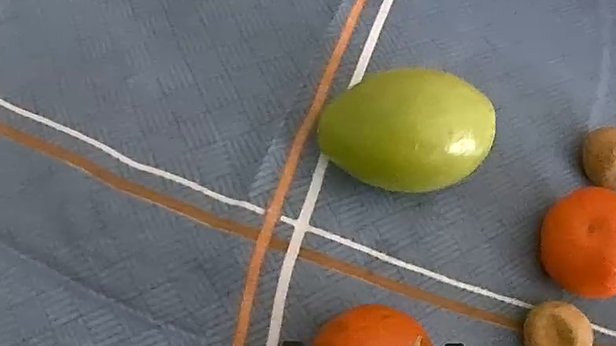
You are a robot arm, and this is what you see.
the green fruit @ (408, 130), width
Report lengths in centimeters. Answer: About 3.5 centimetres.
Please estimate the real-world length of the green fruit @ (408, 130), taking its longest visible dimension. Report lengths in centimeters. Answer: It's 5.1 centimetres long.
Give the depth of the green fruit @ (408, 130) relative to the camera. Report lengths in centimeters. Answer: Roughly 12.9 centimetres.
